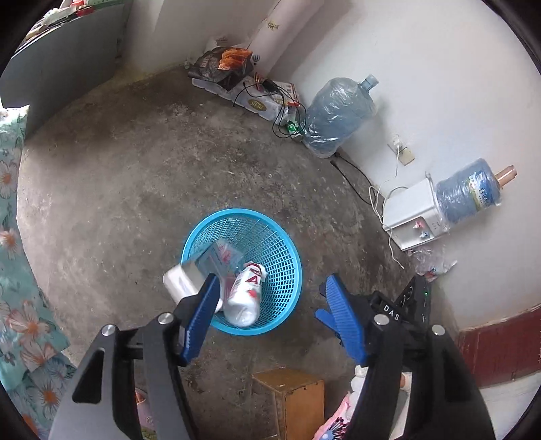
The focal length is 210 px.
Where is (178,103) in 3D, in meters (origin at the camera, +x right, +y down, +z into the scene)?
(-0.384, -0.516, 0.687)

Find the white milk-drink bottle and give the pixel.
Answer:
(244, 294)

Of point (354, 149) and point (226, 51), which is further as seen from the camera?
point (354, 149)

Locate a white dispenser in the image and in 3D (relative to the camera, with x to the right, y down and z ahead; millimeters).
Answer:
(416,216), at (772, -58, 913)

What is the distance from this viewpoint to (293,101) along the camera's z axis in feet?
2.90

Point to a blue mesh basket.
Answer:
(270, 233)

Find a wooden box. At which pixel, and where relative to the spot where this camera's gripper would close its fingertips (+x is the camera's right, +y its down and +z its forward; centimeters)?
(294, 399), offset (5.4, 35.8, 22.4)

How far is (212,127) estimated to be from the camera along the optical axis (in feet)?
2.39

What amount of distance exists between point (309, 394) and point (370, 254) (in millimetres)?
746

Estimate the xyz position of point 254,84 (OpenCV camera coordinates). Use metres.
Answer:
(-0.075, -0.655, 0.788)

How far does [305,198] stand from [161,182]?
549 millimetres

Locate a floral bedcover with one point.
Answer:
[20,270]

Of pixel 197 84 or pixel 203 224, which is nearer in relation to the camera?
pixel 203 224

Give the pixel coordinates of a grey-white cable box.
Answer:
[182,281]

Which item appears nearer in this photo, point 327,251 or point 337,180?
point 327,251

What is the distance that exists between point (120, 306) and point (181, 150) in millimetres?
524

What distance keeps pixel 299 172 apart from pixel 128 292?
0.78 meters

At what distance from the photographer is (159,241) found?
512 millimetres

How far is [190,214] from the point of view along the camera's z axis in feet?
1.92

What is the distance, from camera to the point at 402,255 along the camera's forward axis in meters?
1.13

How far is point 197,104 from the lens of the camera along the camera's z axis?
2.400 feet

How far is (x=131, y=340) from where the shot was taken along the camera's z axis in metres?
0.06

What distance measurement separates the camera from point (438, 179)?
910 millimetres
